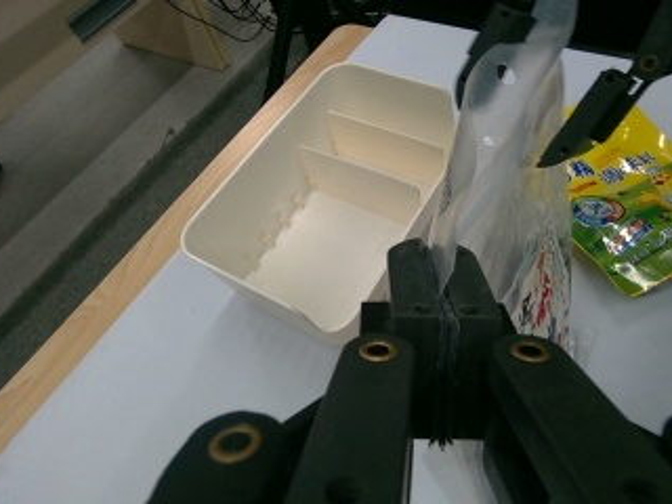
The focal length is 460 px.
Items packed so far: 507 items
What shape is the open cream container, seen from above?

Rectangular with rounded corners

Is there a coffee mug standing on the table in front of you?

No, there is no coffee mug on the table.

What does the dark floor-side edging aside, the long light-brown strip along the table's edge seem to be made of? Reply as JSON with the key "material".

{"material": "wood"}

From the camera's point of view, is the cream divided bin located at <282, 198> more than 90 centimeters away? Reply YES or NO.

NO.

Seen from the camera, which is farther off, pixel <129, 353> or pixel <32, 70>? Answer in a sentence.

Between pixel <129, 353> and pixel <32, 70>, the greater distance from the camera belongs to pixel <32, 70>.

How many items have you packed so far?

507 items

